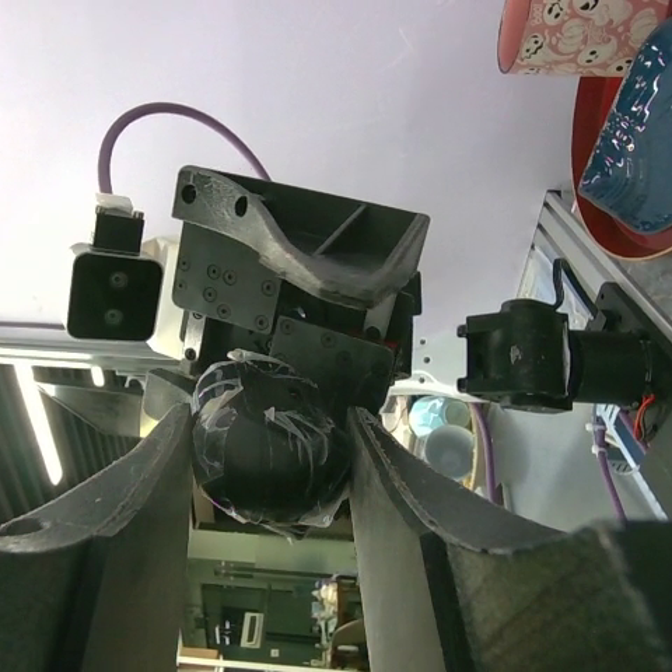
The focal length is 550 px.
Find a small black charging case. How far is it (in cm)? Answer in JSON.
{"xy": [265, 455], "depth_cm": 13.0}
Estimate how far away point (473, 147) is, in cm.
67.2
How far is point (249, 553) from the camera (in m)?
4.609
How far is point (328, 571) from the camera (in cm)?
459.8
